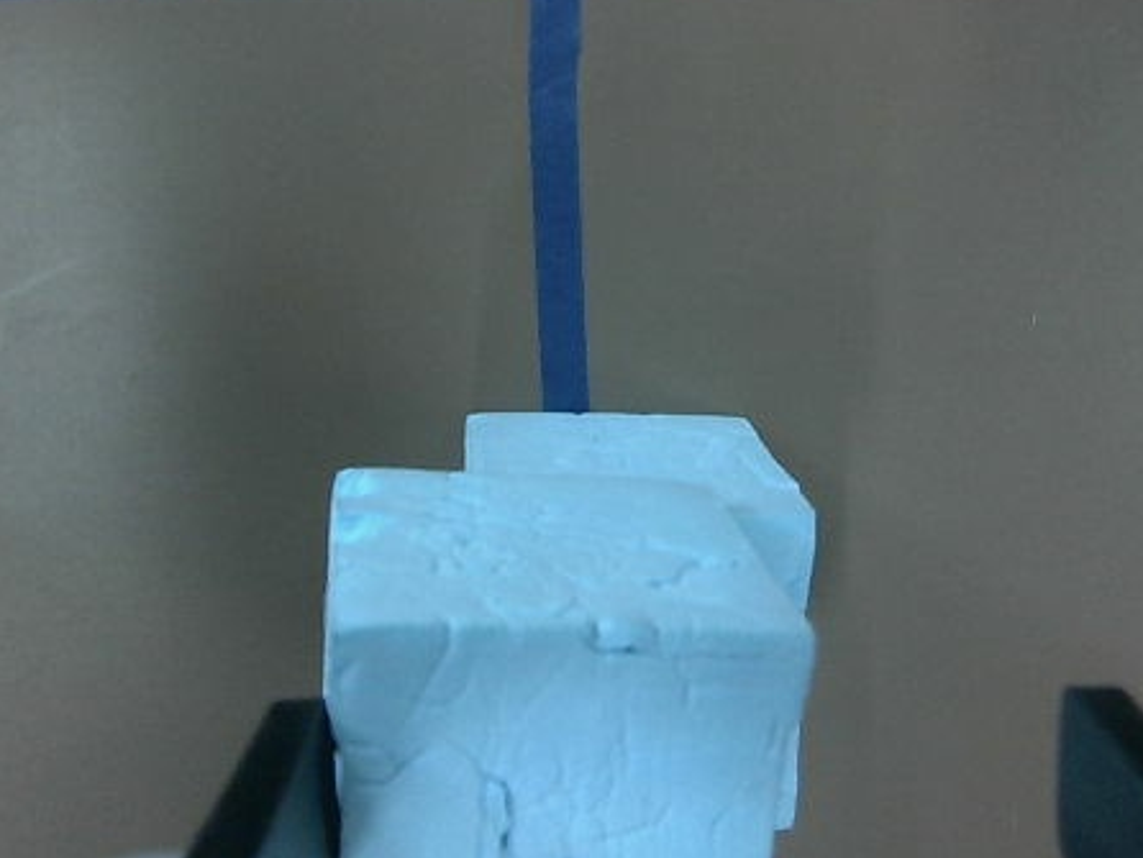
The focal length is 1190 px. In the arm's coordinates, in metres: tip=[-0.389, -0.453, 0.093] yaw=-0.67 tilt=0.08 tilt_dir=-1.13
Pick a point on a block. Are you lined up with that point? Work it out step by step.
Block: pixel (570, 659)
Where the gripper would land: (688, 720)
Gap right in the image ≈ -0.017 m
Gap up in the image ≈ 0.015 m
Image right, in the arm's axes = (cos(yaw), sin(yaw)) = (cos(-0.67), sin(-0.67)) = (0.784, -0.621)
Image up, in the arm's axes = (-sin(yaw), cos(yaw)) = (0.621, 0.784)
Move = gap right · image right + gap up · image up = -0.017 · (0.784, -0.621) + 0.015 · (0.621, 0.784) = (-0.004, 0.022) m
Target = tip + move = (-0.389, -0.453) + (-0.004, 0.022) = (-0.393, -0.431) m
Length of the move = √((-0.004)² + 0.022²) = 0.022 m
Lined up (within 0.02 m)? 0.022 ≥ 0.02, so no
